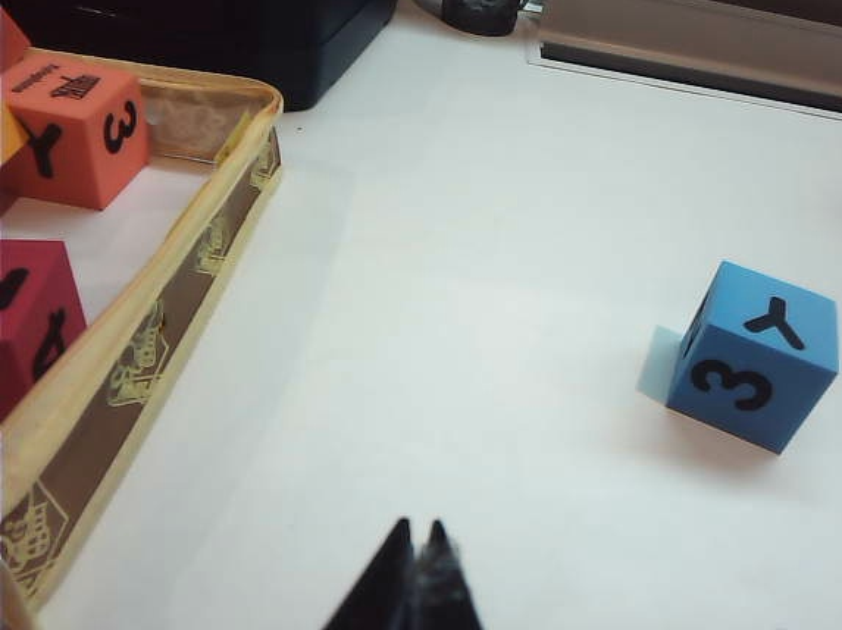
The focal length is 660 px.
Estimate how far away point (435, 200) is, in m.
0.393
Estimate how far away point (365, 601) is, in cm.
7.8
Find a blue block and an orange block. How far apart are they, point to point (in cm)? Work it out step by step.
Blue block: at (754, 356), depth ≈ 26.0 cm
Orange block: at (72, 131), depth ≈ 30.1 cm
Gap in the image plane ≈ 30.5 cm
Depth gap = 30.1 - 26.0 = 4.1 cm
Total distance = sqrt(gap in the image plane^2 + depth gap^2) = sqrt(30.5^2 + 4.1^2) = 30.8 cm
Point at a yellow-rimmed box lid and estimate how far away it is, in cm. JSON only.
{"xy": [146, 353], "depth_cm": 23.6}
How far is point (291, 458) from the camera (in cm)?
24.0
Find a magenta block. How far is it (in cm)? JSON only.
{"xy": [36, 316], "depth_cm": 20.8}
